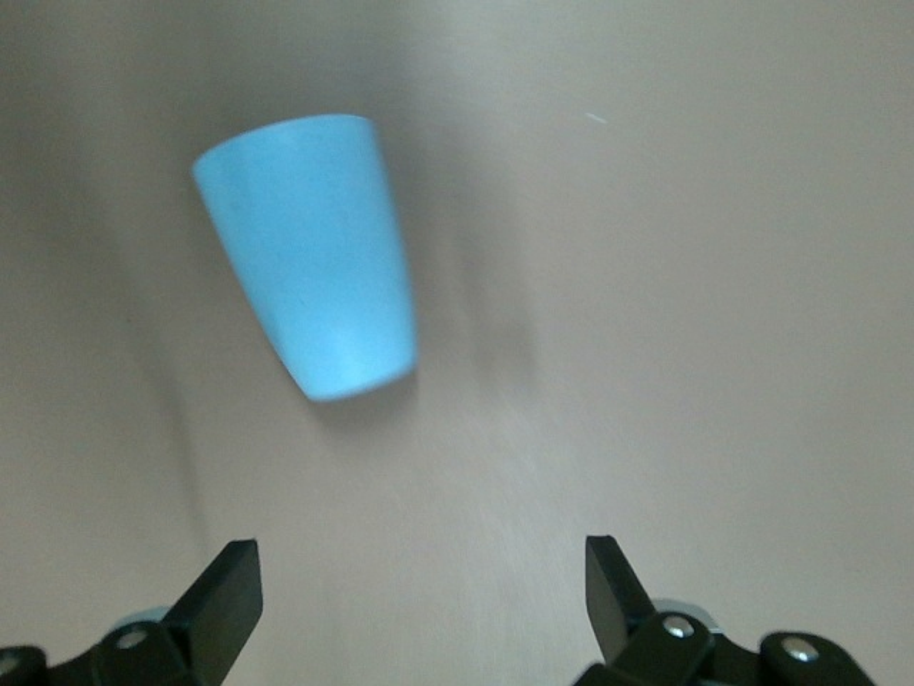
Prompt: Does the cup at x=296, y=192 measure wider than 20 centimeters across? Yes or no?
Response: no

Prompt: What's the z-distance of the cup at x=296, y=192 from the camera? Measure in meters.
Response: Approximately 0.193 meters.

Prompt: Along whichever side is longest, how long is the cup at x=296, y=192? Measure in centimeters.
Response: Roughly 10.1 centimeters at its longest.

